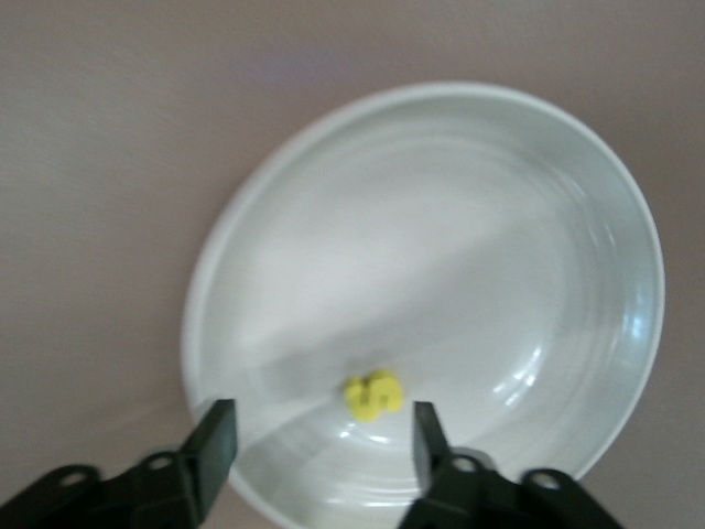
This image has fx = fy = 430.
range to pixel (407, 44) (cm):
16
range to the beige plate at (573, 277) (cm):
19
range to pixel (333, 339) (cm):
18
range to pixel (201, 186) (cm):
16
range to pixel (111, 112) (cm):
15
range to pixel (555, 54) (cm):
17
